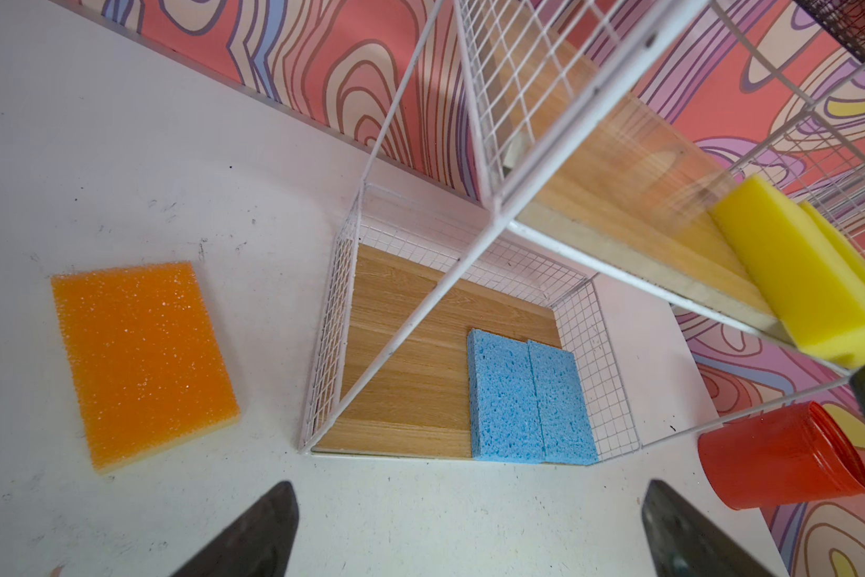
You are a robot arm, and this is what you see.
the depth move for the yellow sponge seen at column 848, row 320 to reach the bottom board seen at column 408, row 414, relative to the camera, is farther
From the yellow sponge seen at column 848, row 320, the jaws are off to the left as seen in the photo.
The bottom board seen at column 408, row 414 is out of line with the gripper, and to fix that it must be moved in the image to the right.
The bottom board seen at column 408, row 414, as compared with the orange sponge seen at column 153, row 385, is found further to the right in the image.
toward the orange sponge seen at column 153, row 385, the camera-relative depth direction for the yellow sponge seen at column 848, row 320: farther
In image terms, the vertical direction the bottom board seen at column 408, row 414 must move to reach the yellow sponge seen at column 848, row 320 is up.
